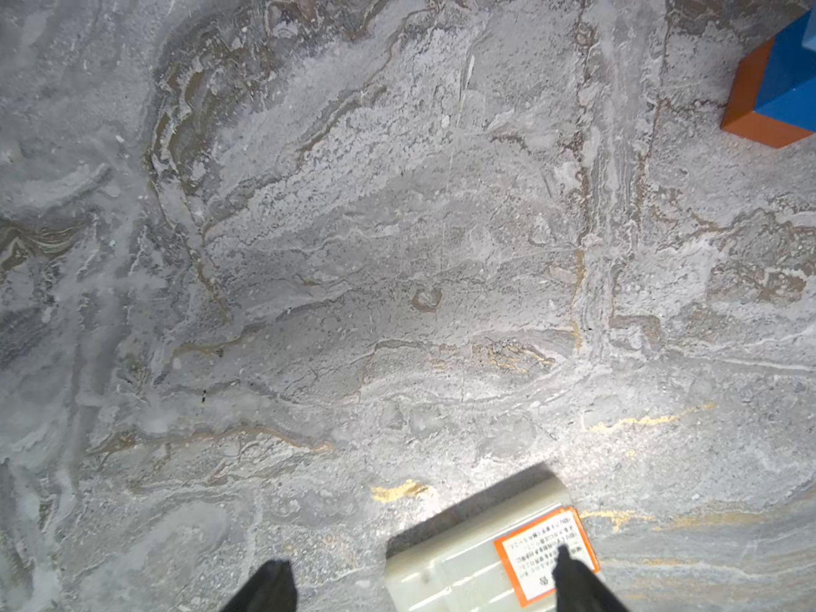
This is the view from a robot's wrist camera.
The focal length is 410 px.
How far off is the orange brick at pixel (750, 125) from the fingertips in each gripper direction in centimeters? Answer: right 15 centimetres, up 9 centimetres and forward 15 centimetres
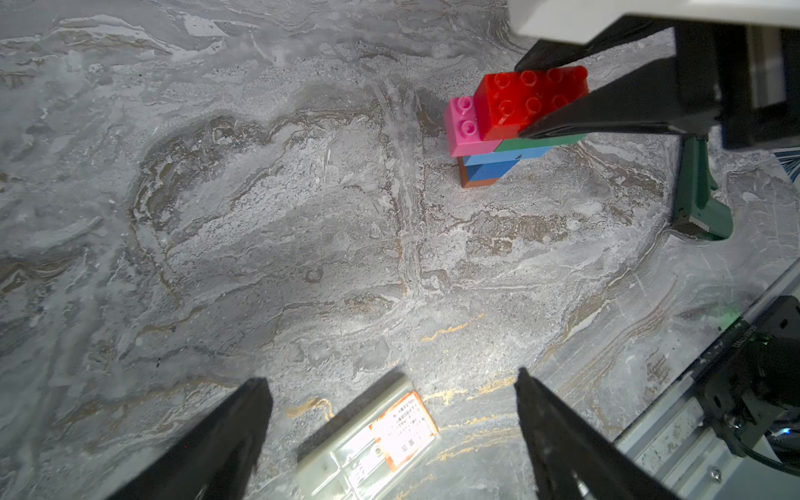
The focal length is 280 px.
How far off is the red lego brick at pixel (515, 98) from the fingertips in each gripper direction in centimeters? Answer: right 7 centimetres, up 8 centimetres and forward 12 centimetres
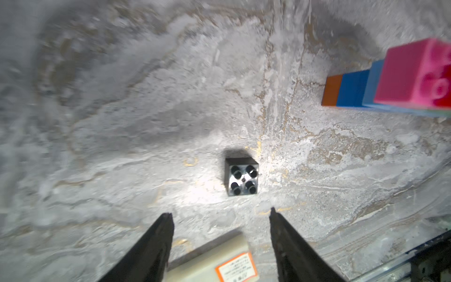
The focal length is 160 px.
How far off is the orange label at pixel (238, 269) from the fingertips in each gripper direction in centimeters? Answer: right 2 centimetres, down 12 centimetres and forward 3 centimetres
